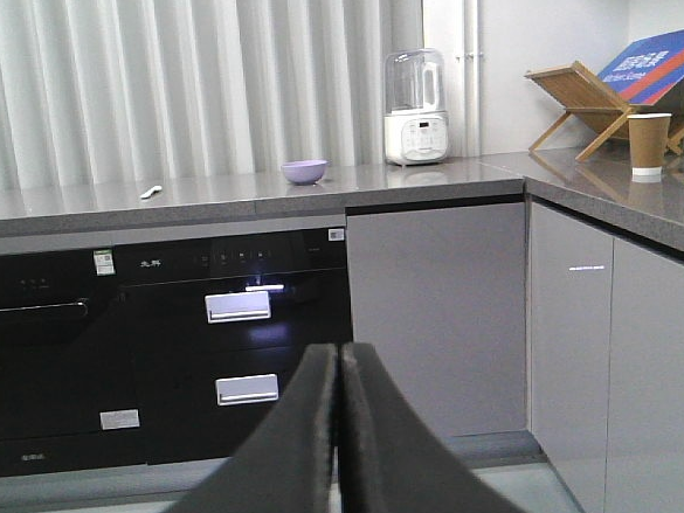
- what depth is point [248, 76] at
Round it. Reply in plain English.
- Point [248, 76] sits 7 feet from the camera.
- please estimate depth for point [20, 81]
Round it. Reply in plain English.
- The distance between the camera and point [20, 81] comes out to 7 feet.
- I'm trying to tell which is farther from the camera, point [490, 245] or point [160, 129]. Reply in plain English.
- In this photo, of point [490, 245] and point [160, 129], the more distant one is point [160, 129].
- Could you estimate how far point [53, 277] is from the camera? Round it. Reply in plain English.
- Point [53, 277] is at a depth of 5 feet.
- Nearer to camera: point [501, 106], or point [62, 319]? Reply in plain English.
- Comparing how far point [501, 106] and point [62, 319] are from the camera, the nearer is point [62, 319].
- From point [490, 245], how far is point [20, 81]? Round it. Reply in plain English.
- Going straight from point [490, 245] to point [20, 81] covers 5 feet.
